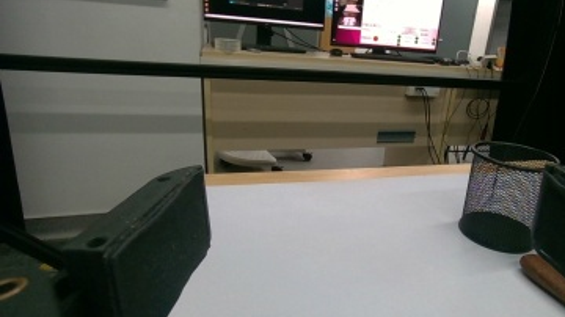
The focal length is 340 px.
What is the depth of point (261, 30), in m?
1.806
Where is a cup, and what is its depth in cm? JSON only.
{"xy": [509, 163], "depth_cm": 33.0}
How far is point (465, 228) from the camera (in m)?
0.384
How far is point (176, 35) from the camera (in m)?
1.260
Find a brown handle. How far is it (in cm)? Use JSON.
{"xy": [542, 272], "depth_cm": 30.3}
